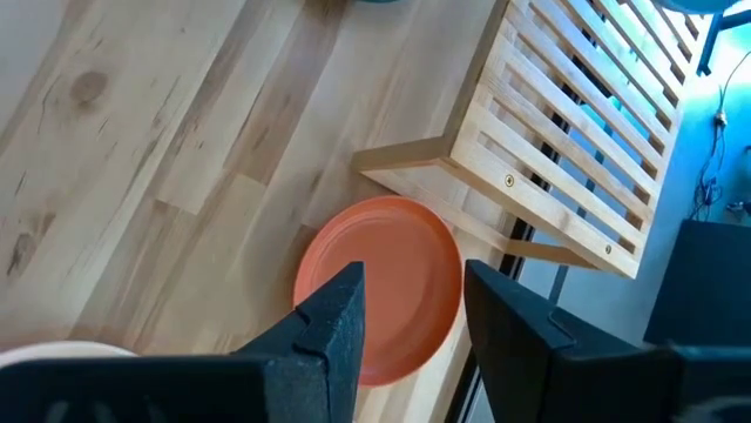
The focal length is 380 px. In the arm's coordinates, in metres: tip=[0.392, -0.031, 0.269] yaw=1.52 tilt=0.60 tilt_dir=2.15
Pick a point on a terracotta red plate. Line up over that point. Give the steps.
Terracotta red plate: at (387, 233)
Where the gripper would land: (248, 226)
Error right in the image ~ 0.141 m
Error up in the image ~ -0.011 m
Image right, in the arm's axes = (cos(yaw), sin(yaw)) = (cos(1.52), sin(1.52)) = (0.051, 0.999)
Image up, in the arm's axes = (-sin(yaw), cos(yaw)) = (-0.999, 0.051)
Move = error right * image right + error up * image up = 0.141 * (0.051, 0.999) + (-0.011) * (-0.999, 0.051) = (0.018, 0.140) m
New position = tip + move = (0.392, -0.031) + (0.018, 0.140) = (0.410, 0.109) m
Length of the move = sqrt(0.018**2 + 0.140**2) = 0.141 m
Lined up already (within 0.02 m)? 0.141 >= 0.02, so no
